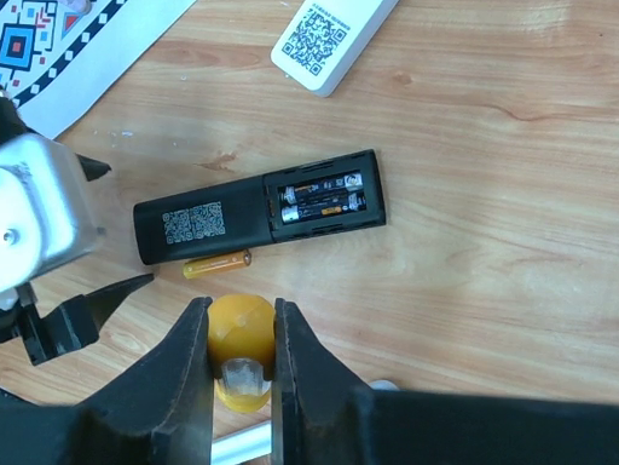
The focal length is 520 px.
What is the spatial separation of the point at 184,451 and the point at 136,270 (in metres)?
0.282

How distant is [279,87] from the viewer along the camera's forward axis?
0.298 metres

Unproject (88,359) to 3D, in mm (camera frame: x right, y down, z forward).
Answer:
(-156, 89, 346)

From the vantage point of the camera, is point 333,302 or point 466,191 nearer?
point 466,191

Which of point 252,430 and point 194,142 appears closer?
point 252,430

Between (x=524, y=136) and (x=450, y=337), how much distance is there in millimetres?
103

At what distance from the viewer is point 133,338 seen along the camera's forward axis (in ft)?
1.096

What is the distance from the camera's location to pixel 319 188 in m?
0.279

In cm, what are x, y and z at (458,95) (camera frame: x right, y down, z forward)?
(7.2, -6.7, 26.9)

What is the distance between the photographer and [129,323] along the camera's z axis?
1.096 feet

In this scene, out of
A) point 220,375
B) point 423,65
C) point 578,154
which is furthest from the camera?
point 423,65

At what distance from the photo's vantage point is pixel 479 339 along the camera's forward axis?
26.8 cm

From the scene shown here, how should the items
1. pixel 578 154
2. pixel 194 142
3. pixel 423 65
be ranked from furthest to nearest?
pixel 194 142 > pixel 423 65 > pixel 578 154

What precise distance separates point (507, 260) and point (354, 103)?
111 mm

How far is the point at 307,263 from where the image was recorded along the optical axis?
294 millimetres

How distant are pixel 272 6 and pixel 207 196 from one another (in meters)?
0.114

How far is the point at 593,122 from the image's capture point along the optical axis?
0.251 meters

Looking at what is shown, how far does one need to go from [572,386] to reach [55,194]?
24.0 cm

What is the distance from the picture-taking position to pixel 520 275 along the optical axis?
0.858 feet

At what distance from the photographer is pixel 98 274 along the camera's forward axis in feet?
1.122

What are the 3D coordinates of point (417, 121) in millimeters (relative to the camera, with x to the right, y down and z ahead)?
(54, -56, 275)

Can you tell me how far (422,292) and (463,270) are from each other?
0.023m

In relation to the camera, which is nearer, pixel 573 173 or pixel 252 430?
pixel 573 173
